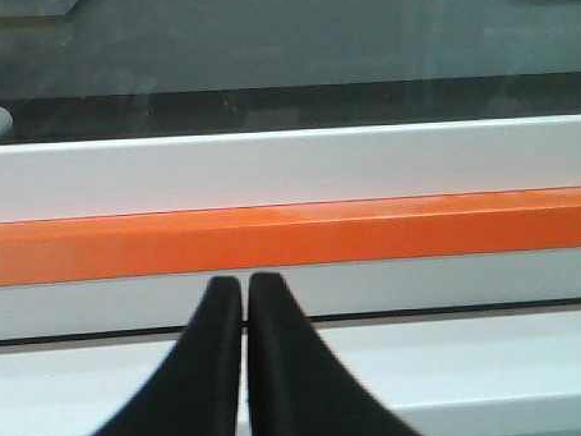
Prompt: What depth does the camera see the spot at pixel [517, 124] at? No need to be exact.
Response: 12 in

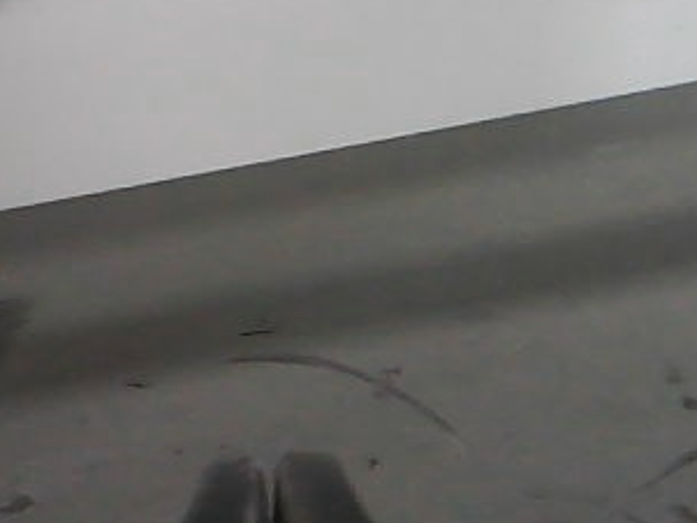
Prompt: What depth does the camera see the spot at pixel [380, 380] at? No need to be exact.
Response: 23 in

